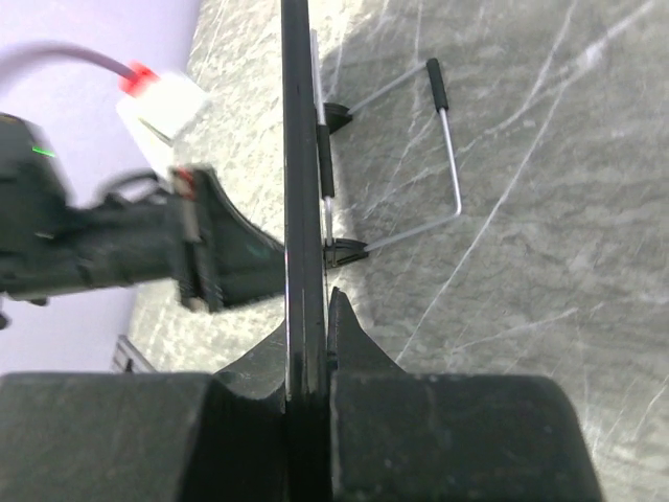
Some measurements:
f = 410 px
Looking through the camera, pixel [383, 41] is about 0.41m away.
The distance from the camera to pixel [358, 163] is 0.41m.
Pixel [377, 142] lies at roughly 0.40m from the camera.
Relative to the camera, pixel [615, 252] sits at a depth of 0.24m.
